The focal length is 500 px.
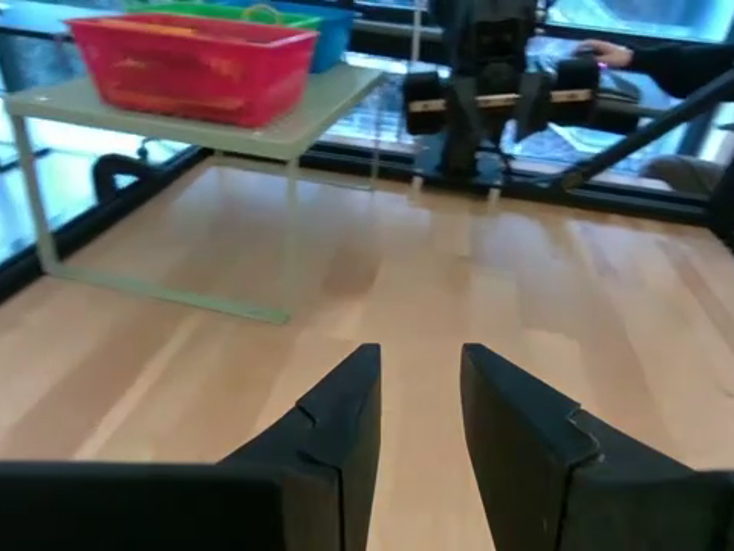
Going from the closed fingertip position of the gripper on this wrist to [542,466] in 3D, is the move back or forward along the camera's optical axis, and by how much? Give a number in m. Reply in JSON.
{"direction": "back", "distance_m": 0.045}

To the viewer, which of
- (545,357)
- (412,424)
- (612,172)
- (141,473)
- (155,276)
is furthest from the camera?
(612,172)

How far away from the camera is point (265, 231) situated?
560 millimetres

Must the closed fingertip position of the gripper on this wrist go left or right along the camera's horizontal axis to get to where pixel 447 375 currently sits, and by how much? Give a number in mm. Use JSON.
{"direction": "right", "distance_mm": 51}

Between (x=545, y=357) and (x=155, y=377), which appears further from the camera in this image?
(x=545, y=357)

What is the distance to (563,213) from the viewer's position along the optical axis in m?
0.678

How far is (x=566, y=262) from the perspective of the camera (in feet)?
1.839

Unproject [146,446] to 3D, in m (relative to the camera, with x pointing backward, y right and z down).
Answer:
(-0.306, -0.137, 0.106)

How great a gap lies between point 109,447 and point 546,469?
31.2cm

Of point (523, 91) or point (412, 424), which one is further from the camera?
point (523, 91)

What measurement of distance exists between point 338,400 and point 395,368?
317 millimetres

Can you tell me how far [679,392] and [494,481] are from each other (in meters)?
0.388

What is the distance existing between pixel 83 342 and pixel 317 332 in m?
0.180

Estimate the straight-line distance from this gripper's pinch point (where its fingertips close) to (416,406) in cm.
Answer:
25.8

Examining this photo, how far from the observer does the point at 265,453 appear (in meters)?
0.060

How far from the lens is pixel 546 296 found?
49.6cm

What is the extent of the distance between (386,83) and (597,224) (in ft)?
1.094

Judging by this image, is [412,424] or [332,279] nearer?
[412,424]

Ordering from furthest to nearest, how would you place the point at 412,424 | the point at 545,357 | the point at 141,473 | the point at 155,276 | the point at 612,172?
the point at 612,172 > the point at 155,276 > the point at 545,357 > the point at 412,424 > the point at 141,473

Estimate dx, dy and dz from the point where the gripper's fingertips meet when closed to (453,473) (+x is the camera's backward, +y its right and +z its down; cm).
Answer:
(-20.0, 4.3, 10.5)

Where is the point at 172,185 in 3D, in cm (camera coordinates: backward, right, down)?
(-64.4, -25.3, -11.6)

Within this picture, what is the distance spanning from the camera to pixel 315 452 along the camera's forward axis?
0.199 ft

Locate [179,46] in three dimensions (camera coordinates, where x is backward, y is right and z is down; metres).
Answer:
(-0.328, -0.124, -0.151)

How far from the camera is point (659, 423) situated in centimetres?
36.1

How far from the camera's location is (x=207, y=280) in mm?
466

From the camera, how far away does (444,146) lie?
71.8 centimetres

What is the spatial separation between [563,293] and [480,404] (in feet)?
1.477
